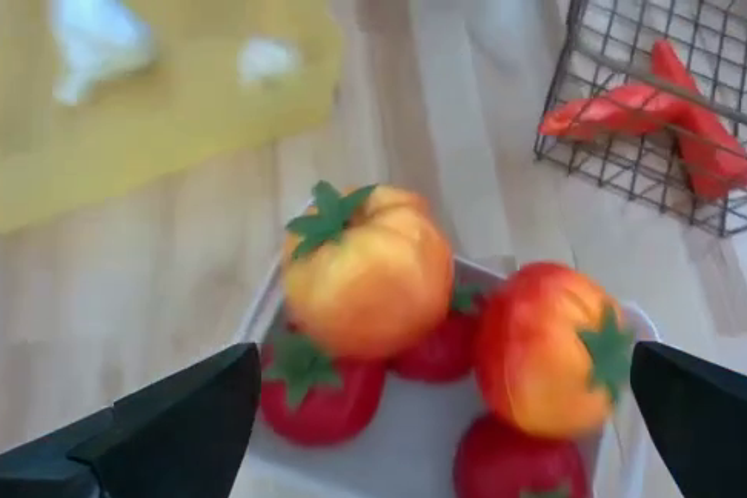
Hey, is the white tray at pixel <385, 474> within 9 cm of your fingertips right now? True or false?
false
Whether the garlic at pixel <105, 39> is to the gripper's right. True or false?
false
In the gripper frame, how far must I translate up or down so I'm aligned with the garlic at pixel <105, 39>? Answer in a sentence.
The up/down move of the end effector in its own frame that lines it up with the garlic at pixel <105, 39> is 9.2 cm up.
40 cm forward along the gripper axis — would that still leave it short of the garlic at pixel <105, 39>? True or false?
false
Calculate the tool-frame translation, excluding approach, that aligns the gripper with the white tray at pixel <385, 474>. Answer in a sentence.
To center the white tray at pixel <385, 474> on the tool axis, the gripper moves 2.0 cm left and 14.4 cm down.
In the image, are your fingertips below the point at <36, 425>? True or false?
False.
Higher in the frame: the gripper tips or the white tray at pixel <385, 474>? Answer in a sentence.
In the frame, the gripper tips appear higher than the white tray at pixel <385, 474>.
